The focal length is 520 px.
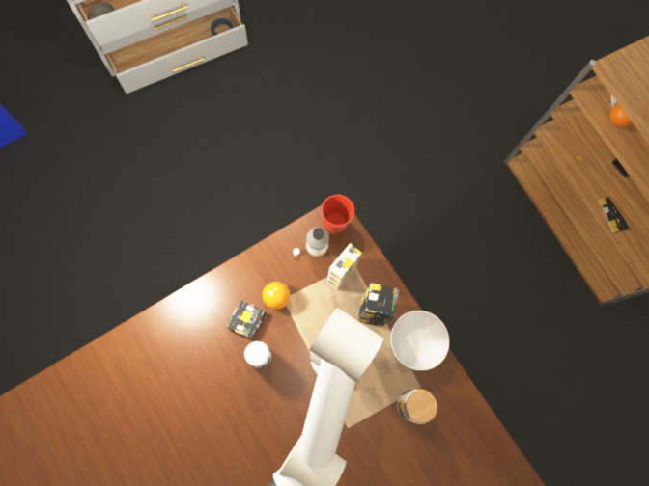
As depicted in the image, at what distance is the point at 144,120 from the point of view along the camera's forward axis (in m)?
2.307

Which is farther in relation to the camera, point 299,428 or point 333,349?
point 299,428

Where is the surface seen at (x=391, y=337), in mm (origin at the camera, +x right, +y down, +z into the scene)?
(180, 253, 1388)

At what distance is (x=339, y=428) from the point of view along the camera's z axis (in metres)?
0.998

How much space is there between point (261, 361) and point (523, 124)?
1.745 m

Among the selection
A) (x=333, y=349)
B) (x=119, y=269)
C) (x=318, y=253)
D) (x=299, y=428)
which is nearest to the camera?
(x=333, y=349)

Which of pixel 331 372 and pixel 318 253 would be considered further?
pixel 318 253

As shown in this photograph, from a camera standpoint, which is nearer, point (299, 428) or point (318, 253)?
point (299, 428)

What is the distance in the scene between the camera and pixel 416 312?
141.9cm

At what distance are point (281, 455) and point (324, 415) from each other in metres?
0.443

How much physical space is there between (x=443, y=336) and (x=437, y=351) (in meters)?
0.047

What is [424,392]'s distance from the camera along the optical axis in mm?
1280

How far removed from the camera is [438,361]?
54.47 inches

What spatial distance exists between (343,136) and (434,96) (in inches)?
18.84

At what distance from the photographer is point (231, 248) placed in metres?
2.158

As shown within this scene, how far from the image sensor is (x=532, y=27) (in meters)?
2.541

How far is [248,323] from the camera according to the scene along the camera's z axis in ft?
4.611

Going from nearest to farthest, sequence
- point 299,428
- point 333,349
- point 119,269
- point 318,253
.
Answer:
point 333,349 < point 299,428 < point 318,253 < point 119,269

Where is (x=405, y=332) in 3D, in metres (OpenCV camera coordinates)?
(0.225, 0.249, 1.438)

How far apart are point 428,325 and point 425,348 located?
2.52 inches

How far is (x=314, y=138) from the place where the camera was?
2.317 metres

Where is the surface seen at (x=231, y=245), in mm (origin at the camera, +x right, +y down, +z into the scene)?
(-386, 11, 2162)

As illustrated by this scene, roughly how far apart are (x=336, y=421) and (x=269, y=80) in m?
1.800
